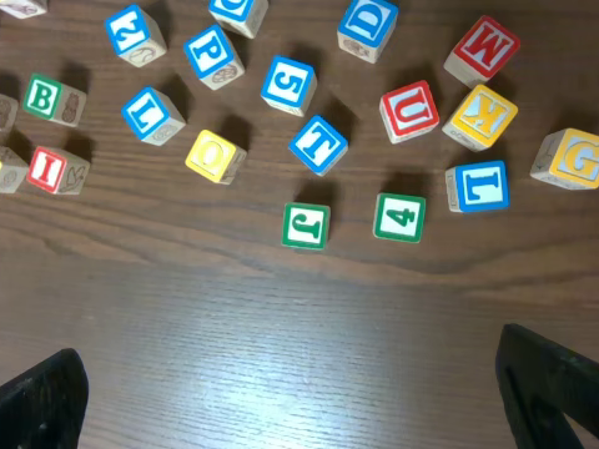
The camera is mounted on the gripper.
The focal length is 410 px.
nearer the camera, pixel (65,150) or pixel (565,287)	pixel (565,287)
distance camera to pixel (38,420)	0.076 m
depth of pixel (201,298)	0.326 m
